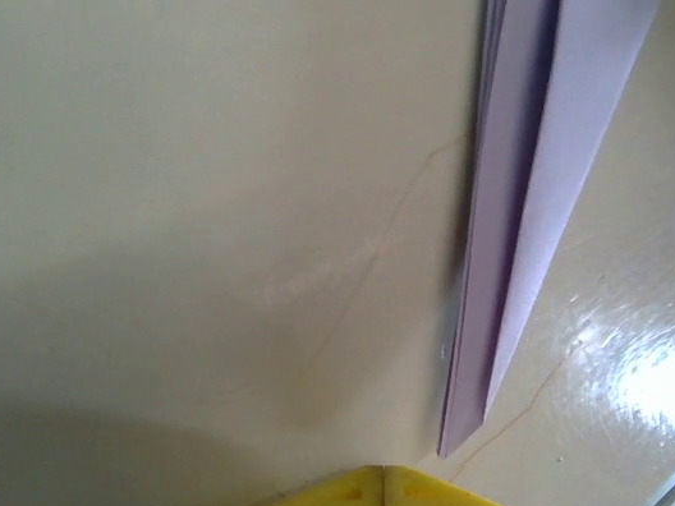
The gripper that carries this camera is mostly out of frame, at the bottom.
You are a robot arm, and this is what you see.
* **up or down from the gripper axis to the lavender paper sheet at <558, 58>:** up
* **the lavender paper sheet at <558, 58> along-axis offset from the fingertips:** 3 centimeters
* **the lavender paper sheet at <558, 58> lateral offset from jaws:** 3 centimeters to the right
